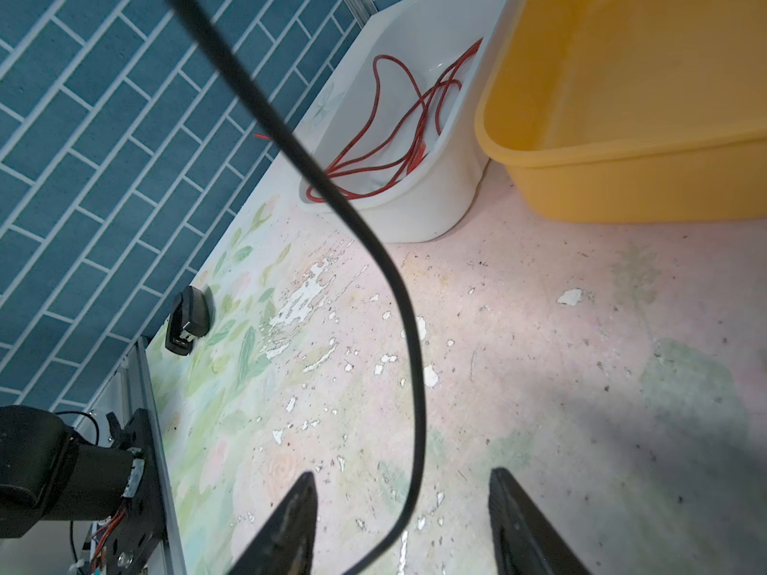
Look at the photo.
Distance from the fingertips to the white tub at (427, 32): 0.403 m.
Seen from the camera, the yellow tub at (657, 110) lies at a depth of 0.193 m.
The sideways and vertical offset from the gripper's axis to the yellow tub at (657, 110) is 0.157 m right and 0.096 m up.
